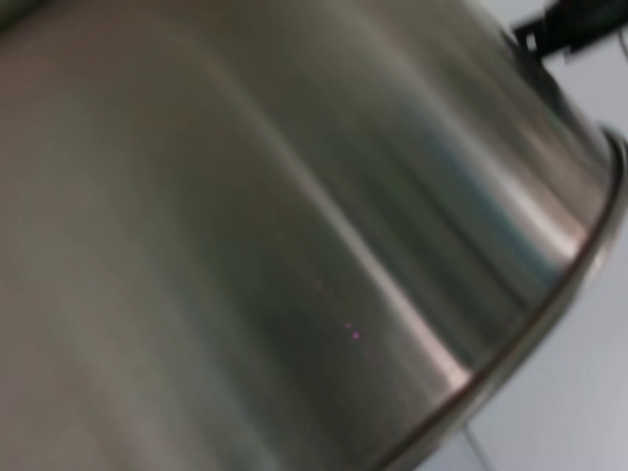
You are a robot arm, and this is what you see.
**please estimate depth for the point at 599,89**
around 26 in

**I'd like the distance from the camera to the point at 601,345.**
around 26 in

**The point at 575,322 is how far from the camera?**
around 27 in

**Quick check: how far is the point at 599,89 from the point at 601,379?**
around 12 in

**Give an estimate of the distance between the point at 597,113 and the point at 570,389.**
around 12 in

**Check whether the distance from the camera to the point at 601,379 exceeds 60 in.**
no

